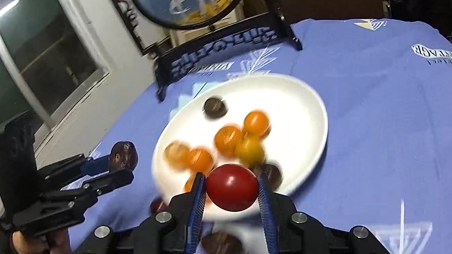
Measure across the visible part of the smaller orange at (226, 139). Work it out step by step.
True size ≈ 4.2 cm
Opposite edges: (220, 153), (234, 125)
Apparent size = sqrt((234 - 220)^2 + (153 - 125)^2) = 31 px
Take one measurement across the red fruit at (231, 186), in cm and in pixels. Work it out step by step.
True size ≈ 2.7 cm
Opposite edges: (231, 163), (231, 211)
Apparent size = 211 - 163 = 48 px
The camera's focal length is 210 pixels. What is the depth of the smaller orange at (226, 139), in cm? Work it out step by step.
Depth = focal length * true size / apparent size = 210 * 4.2 / 31 = 28.5 cm
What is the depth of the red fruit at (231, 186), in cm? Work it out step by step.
Depth = focal length * true size / apparent size = 210 * 2.7 / 48 = 11.8 cm
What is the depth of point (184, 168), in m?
0.293
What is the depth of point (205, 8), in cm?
45.7
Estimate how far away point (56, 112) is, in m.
0.968
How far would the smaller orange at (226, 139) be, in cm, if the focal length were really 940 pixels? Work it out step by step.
Depth = focal length * true size / apparent size = 940 * 4.2 / 31 = 127.4 cm
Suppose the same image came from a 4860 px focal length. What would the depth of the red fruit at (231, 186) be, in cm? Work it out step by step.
Depth = focal length * true size / apparent size = 4860 * 2.7 / 48 = 273.4 cm
